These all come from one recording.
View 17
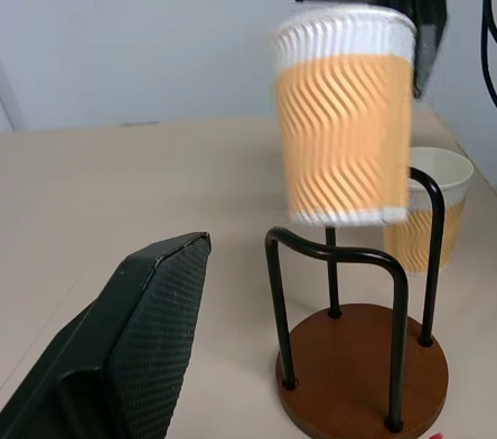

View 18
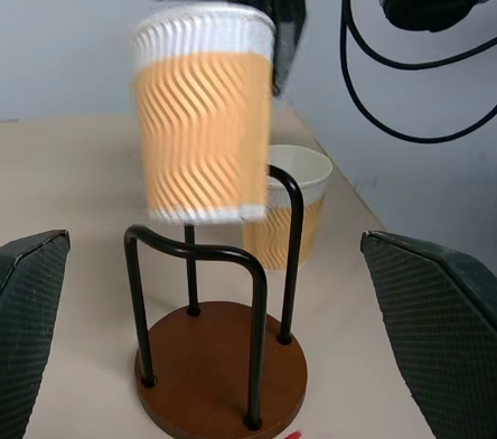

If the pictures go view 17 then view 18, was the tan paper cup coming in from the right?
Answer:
yes
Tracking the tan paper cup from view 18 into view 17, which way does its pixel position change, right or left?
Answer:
right
